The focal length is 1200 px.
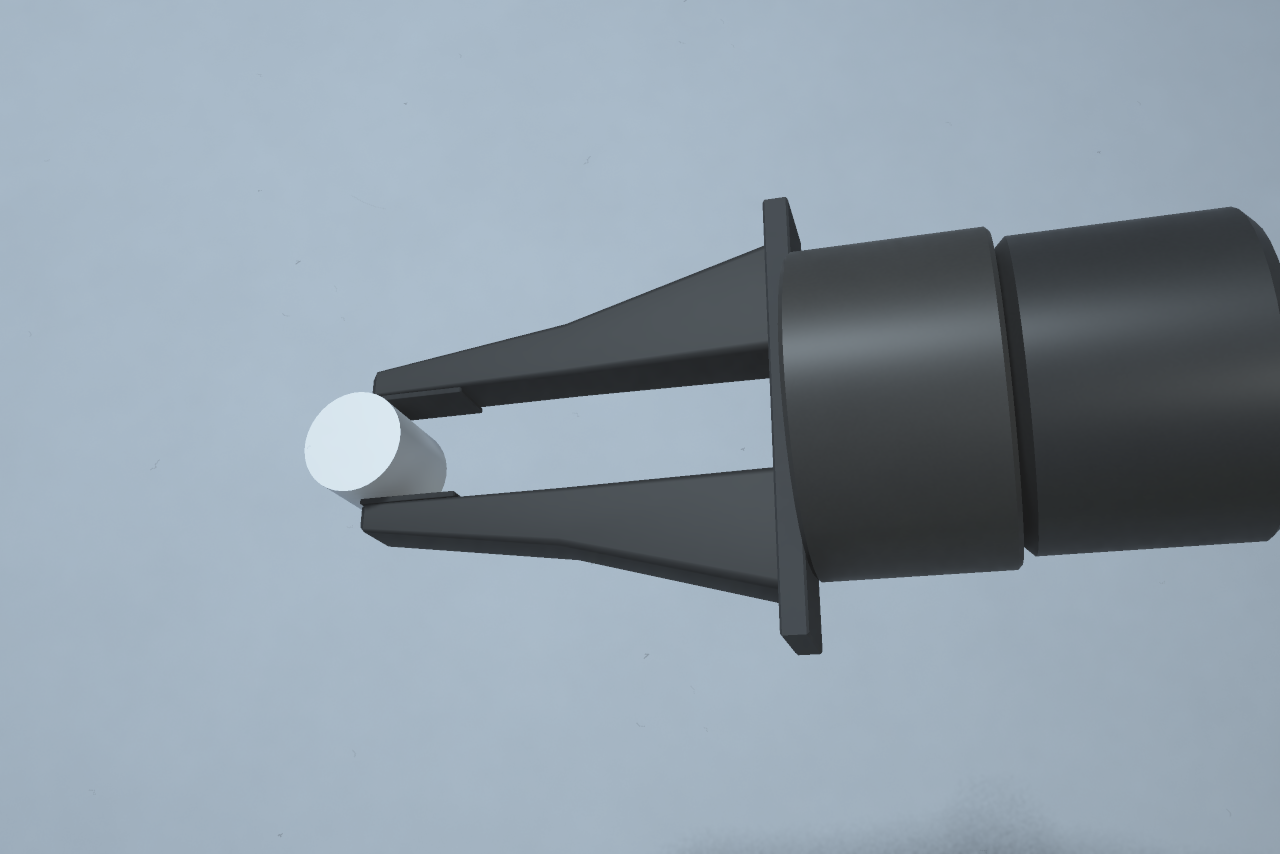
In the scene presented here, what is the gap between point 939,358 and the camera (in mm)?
229

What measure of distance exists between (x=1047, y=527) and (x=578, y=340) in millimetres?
114

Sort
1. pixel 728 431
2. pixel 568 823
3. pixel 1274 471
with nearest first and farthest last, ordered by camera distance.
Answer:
pixel 1274 471, pixel 568 823, pixel 728 431

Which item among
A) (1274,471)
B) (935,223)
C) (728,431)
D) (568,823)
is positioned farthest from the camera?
(935,223)

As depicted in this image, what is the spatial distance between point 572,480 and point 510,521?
298 mm

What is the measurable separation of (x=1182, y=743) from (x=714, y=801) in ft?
0.686

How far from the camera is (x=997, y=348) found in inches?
8.91

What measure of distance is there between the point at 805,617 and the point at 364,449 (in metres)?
0.111

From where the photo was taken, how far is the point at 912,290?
237mm

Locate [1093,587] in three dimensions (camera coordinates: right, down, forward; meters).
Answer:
(0.210, 0.074, 0.558)

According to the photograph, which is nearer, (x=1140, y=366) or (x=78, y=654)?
(x=1140, y=366)

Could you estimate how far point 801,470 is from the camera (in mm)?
236

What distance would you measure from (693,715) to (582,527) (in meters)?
0.284

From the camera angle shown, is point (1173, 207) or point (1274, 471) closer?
point (1274, 471)

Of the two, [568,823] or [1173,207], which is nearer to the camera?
[568,823]

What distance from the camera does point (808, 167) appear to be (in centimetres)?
64.6

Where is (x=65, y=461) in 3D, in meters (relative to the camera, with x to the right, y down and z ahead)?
(-0.271, 0.016, 0.567)

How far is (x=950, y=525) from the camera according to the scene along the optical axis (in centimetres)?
23.6

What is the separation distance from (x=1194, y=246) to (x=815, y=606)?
0.339 ft

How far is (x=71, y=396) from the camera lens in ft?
1.904

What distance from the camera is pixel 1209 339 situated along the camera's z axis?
0.219 metres

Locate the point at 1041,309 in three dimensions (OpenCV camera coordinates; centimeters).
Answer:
(7.7, -2.2, 22.9)

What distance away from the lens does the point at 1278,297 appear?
0.716 feet
